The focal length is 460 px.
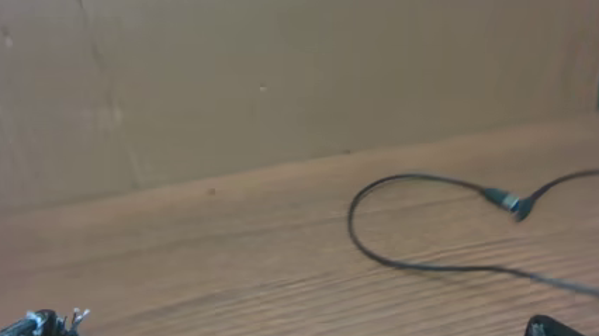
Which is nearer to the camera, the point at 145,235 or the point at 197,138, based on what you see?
the point at 145,235

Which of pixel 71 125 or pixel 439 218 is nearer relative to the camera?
pixel 439 218

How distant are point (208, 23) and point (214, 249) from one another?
0.923 feet

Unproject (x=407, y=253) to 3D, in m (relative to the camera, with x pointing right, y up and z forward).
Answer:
(0.099, -0.079, 0.417)

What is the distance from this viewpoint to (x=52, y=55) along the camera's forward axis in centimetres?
56.1

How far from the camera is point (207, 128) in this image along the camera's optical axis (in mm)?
614

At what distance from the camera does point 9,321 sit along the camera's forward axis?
411 millimetres

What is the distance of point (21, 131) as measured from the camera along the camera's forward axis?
0.59 meters

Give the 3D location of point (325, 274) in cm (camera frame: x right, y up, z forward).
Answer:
(2.3, -9.5, 40.6)

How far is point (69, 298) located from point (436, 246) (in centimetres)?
34.7

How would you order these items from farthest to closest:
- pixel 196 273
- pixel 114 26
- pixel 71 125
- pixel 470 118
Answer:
1. pixel 470 118
2. pixel 71 125
3. pixel 114 26
4. pixel 196 273

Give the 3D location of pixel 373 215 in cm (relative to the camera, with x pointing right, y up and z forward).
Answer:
(7.8, -5.1, 48.3)

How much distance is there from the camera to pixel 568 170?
1.676ft

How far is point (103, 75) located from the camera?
575 mm

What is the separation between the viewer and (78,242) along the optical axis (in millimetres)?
525

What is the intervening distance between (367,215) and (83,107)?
1.273ft

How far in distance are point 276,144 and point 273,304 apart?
0.29 metres

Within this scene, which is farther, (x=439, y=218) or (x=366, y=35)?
(x=366, y=35)

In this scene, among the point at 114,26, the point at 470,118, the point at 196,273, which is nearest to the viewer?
the point at 196,273

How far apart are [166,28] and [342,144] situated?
27.4cm

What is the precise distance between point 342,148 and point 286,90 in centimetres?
11.4

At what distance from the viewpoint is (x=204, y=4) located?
1.823 ft

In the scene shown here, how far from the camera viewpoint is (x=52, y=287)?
1.476 ft
